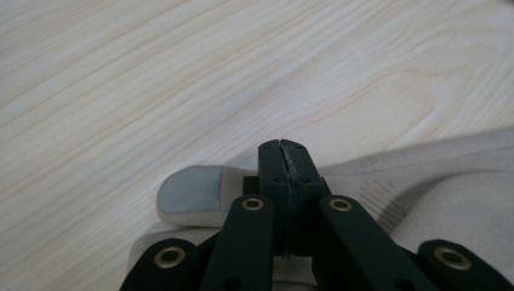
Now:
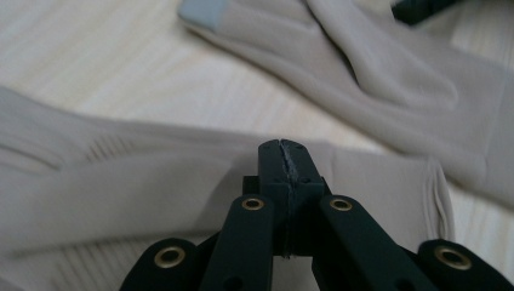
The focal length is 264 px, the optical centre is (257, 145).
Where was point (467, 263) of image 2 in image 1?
on the gripper
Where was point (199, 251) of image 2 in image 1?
on the gripper
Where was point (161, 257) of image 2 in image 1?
on the gripper
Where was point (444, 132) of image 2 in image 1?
out of view
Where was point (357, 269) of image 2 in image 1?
on the gripper
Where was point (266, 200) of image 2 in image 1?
on the gripper
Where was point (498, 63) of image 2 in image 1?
out of view
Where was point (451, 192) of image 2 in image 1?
out of view
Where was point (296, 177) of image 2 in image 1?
on the gripper
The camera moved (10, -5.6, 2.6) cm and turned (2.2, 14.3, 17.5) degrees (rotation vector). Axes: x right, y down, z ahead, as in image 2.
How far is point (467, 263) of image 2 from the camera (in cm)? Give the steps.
Match in image 1: it moves with the camera, so can't triangulate
Estimated depth ≈ 5.4 cm
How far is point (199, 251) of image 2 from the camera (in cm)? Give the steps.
Match in image 1: it moves with the camera, so can't triangulate
Estimated depth ≈ 6.0 cm
